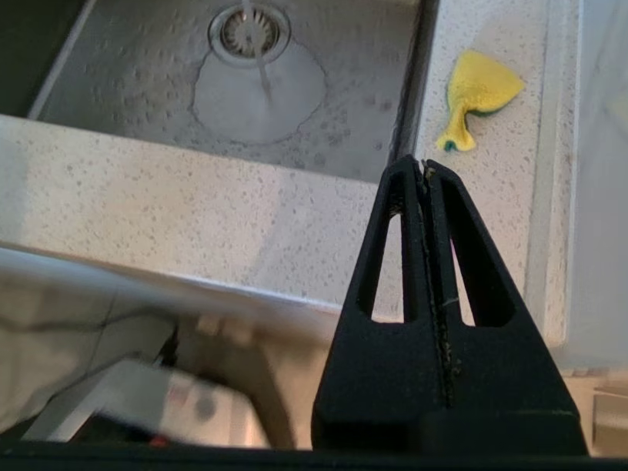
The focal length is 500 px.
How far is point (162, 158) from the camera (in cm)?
41.3
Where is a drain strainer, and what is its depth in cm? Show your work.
Location: (229, 31)
Endpoints: (209, 36), (289, 33)
Size in pixels = √((289 − 209)² + (36 − 33)²) = 80 px
Physical size ≈ 11.4 cm
Distance = focal length × physical size ÷ size in pixels = 500 × 11.4 ÷ 80 = 71.2 cm
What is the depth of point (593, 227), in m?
0.332
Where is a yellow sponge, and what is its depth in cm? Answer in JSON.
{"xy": [486, 85], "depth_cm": 42.4}
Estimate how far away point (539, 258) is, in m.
0.370
